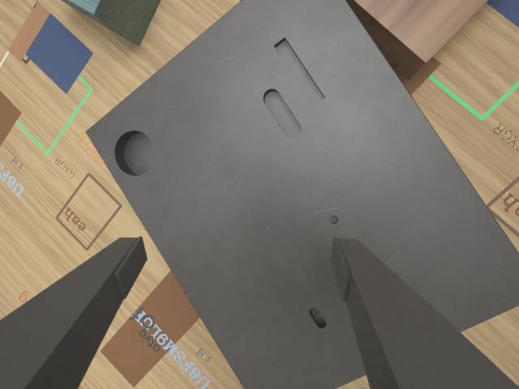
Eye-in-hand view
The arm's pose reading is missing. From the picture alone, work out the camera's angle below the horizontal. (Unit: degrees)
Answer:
77 degrees
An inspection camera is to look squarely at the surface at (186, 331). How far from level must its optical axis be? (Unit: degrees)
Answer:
90 degrees
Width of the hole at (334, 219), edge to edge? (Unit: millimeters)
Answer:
4mm
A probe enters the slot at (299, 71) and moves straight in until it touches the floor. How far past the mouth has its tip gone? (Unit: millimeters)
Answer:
3mm
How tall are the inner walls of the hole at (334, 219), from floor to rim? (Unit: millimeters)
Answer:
3mm
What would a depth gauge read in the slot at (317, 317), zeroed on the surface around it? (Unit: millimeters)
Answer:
4mm
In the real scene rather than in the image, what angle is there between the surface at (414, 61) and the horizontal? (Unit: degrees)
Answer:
90 degrees
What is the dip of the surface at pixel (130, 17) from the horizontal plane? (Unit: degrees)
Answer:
90 degrees
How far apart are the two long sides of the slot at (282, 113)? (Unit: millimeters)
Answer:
9mm
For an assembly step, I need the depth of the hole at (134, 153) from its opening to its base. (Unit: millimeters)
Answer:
8mm
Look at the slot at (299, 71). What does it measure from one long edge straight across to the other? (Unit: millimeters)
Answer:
7mm
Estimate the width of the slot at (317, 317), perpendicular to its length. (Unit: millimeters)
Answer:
5mm
